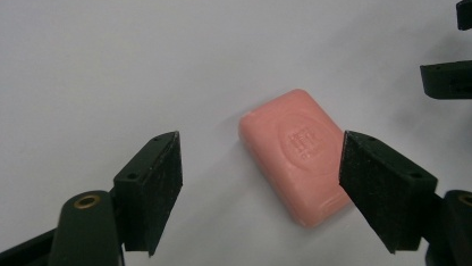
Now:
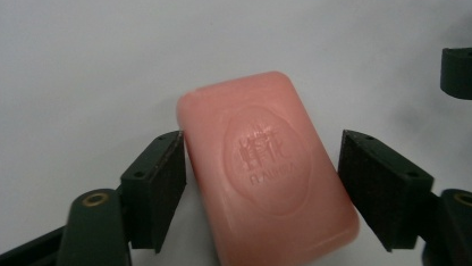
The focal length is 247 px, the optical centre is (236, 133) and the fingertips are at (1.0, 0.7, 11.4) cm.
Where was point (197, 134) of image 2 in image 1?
[260, 138]
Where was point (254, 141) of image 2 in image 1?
[297, 134]
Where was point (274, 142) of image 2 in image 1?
[309, 133]
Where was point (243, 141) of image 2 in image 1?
[291, 136]
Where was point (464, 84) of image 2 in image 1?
[437, 88]
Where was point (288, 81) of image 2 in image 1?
[307, 94]
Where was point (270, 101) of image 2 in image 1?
[300, 109]
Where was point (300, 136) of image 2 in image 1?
[325, 126]
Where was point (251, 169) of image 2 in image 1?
[301, 151]
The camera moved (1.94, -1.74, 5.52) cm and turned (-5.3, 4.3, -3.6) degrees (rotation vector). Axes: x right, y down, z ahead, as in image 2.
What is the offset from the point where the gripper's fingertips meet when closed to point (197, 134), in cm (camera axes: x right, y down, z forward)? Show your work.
Match in image 1: (260, 138)
Lens distortion: small
Without the rotation = (260, 138) rotated by (5.3, -4.3, 3.6) degrees = (242, 116)
Shift in x = 242 − 197 = 45 px
Pixels from centre = 242 − 236 = 6 px
Depth = (focal length × move right − pixels from centre × move ahead) ÷ shift = (247 × 1.94 − 6 × 5.52) ÷ 45 = (479.18 − 33.12) ÷ 45 = 446.06 ÷ 45 = 9.9 cm
Right of the camera = (x − centre x) × depth ÷ focal length = (197 − 236) × 9.9 ÷ 247 = -1.6 cm
Down from the camera = (y − centre y) × depth ÷ focal length = (134 − 133) × 9.9 ÷ 247 = 0.0 cm
Offset = (right, down, depth) − fingertips = (-1.6, 0.0, 9.9) − (1.0, 0.7, 11.4) = (-2.6, -0.7, -1.5) cm
Between the fingers? maybe
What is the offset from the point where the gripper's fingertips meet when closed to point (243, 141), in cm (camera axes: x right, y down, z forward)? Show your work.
Match in image 1: (291, 136)
Lens distortion: small
Without the rotation = (291, 136) rotated by (5.3, -4.3, 3.6) degrees = (272, 116)
Shift in x = 272 − 243 = 29 px
Pixels from centre = 272 − 236 = 36 px
Depth = (focal length × move right − pixels from centre × move ahead) ÷ shift = (247 × 1.94 − 36 × 5.52) ÷ 29 = (479.18 − 198.72) ÷ 29 = 280.46 ÷ 29 = 9.7 cm
Right of the camera = (x − centre x) × depth ÷ focal length = (243 − 236) × 9.7 ÷ 247 = 0.3 cm
Down from the camera = (y − centre y) × depth ÷ focal length = (141 − 133) × 9.7 ÷ 247 = 0.3 cm
Offset = (right, down, depth) − fingertips = (0.3, 0.3, 9.7) − (1.0, 0.7, 11.4) = (-0.7, -0.4, -1.7) cm
Between the fingers? yes
